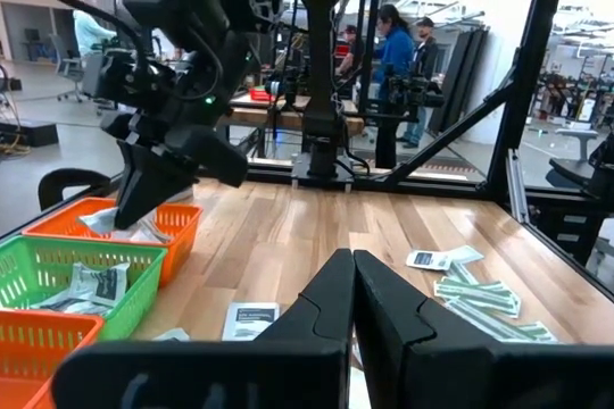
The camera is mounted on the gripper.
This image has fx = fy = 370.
**Question:** how far left-right is the green basket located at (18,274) relative to the hand
Tell me briefly.
**Answer:** Just about 12.4 in left.

**Question:** Depth reading at the green basket? Tell me briefly.
**Answer:** Estimated at 14.3 in.

